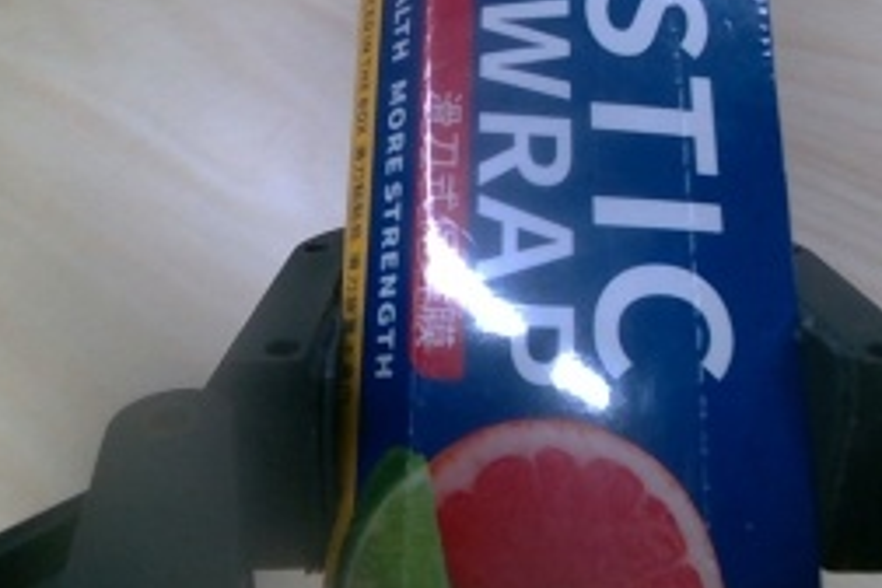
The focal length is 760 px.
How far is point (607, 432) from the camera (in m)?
0.060
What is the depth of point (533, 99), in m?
0.069
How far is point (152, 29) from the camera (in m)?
0.241
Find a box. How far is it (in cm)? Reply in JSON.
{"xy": [575, 509], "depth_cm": 5.8}
